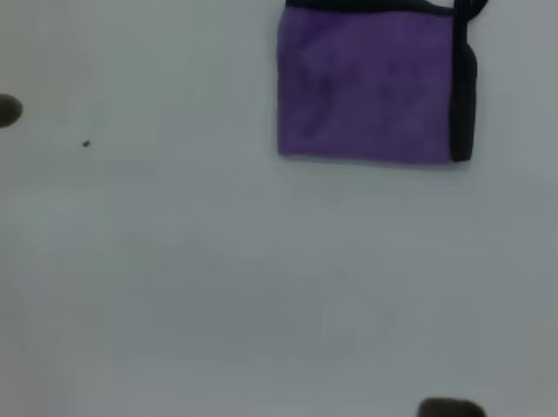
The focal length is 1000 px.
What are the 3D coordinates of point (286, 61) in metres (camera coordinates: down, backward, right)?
(-0.088, -0.602, 0.004)

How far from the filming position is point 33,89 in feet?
1.992

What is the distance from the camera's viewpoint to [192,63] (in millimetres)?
611

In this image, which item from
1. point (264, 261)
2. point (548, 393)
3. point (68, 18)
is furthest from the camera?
point (68, 18)

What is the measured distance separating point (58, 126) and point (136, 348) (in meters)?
0.155

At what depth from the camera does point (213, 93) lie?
59.8 cm

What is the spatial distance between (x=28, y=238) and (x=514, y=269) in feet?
0.860

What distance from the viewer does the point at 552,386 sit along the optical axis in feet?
1.618

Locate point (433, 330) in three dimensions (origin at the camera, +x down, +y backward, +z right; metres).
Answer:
(0.062, -0.511, 0.078)

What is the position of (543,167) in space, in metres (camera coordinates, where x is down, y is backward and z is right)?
(-0.023, -0.558, 0.146)

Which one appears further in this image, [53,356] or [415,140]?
[415,140]

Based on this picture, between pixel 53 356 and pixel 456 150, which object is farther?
pixel 456 150

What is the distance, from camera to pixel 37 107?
23.60 inches

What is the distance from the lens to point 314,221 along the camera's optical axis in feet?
1.797

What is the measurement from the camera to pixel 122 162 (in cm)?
57.6

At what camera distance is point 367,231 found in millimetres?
543

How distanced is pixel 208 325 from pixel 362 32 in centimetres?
20.9

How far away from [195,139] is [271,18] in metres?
0.101

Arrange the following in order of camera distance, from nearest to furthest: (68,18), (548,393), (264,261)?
(548,393) < (264,261) < (68,18)

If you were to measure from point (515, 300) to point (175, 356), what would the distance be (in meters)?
0.176

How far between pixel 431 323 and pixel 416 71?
0.159 m

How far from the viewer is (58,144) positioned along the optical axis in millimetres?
585

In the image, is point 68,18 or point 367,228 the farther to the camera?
point 68,18
